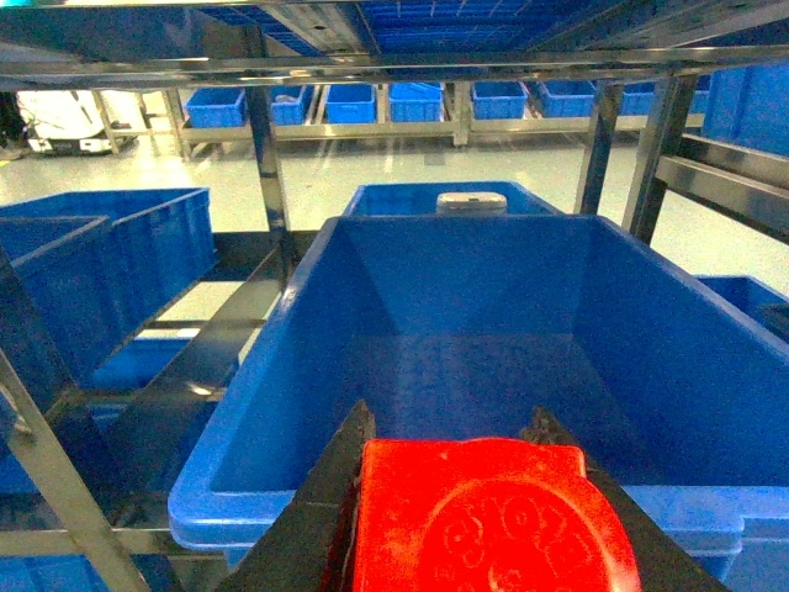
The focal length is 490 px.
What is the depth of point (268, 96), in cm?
92.7
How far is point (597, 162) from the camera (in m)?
0.974
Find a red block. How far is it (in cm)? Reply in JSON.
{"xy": [487, 518], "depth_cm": 6.1}
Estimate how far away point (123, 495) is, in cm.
43.6
